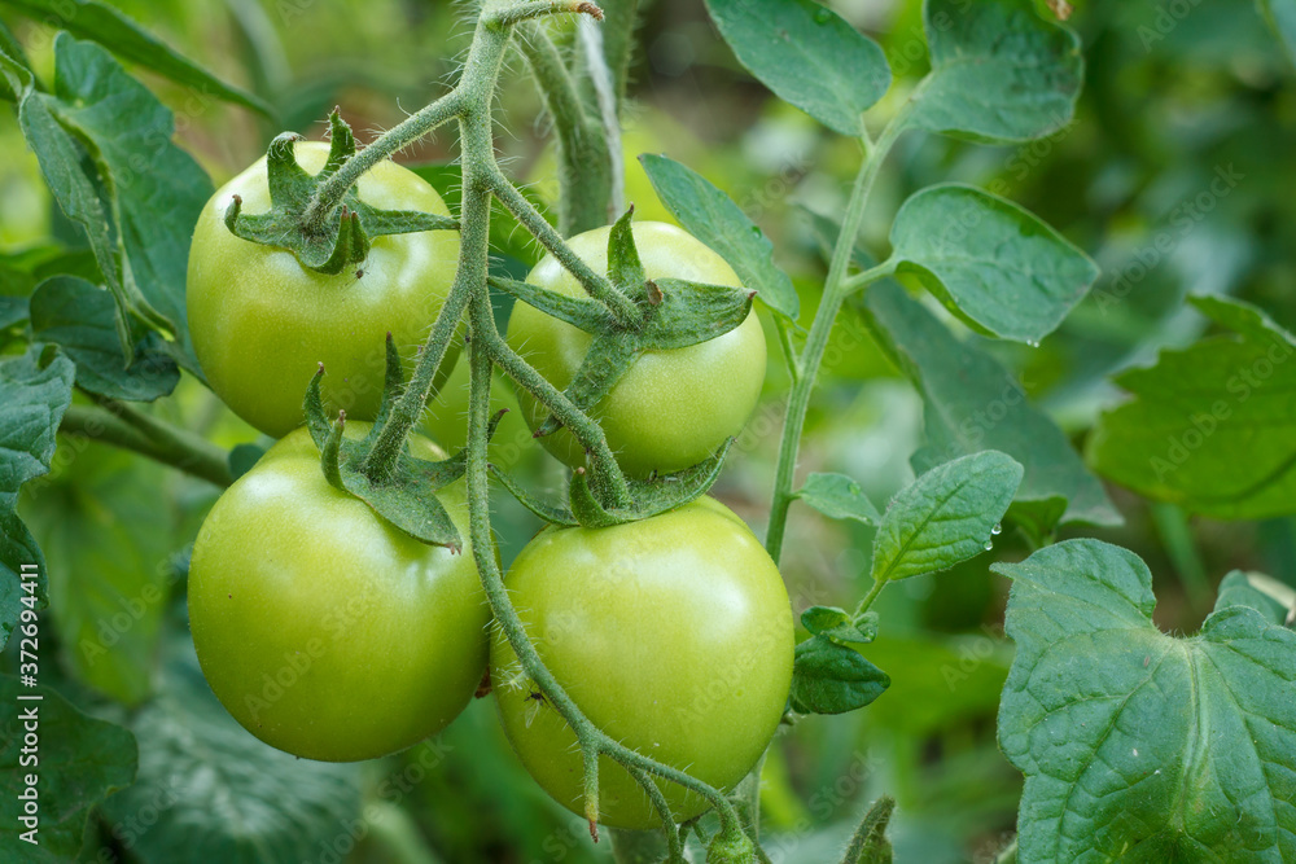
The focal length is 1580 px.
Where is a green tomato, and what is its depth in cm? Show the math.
Pixel: (332, 613)
Opposite edges: (223, 496), (441, 727)
Apparent size = sqrt((441 - 223)^2 + (727 - 496)^2) = 318 px
True size: about 6.4 cm
Depth = focal length * true size / apparent size = 1580 * 6.4 / 318 = 31.8 cm
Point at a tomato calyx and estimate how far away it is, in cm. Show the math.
Pixel: (642, 334)
Opposite edges: (491, 285), (751, 290)
Apparent size = sqrt((751 - 491)^2 + (290 - 285)^2) = 260 px
True size: about 5.4 cm
Depth = focal length * true size / apparent size = 1580 * 5.4 / 260 = 32.8 cm
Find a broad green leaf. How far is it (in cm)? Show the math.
Pixel: (122, 174)
Opposite edges: (68, 36), (197, 371)
Apparent size = sqrt((197 - 68)^2 + (371 - 36)^2) = 359 px
True size: about 9.1 cm
Depth = focal length * true size / apparent size = 1580 * 9.1 / 359 = 40.1 cm
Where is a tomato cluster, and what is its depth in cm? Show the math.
Pixel: (416, 606)
Opposite edges: (193, 332), (769, 736)
Apparent size = sqrt((769 - 193)^2 + (736 - 332)^2) = 704 px
True size: about 14.4 cm
Depth = focal length * true size / apparent size = 1580 * 14.4 / 704 = 32.3 cm
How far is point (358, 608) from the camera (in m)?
0.313
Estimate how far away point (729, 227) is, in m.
0.371
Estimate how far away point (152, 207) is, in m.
0.405
